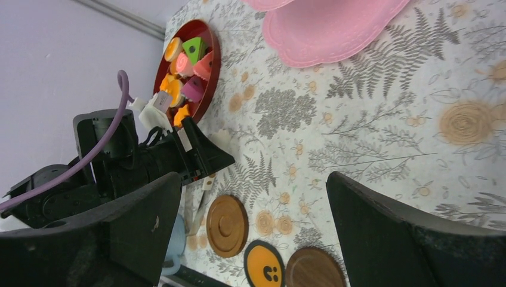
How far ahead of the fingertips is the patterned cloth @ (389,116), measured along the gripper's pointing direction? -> 13.9 centimeters.
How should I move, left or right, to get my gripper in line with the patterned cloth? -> Right.
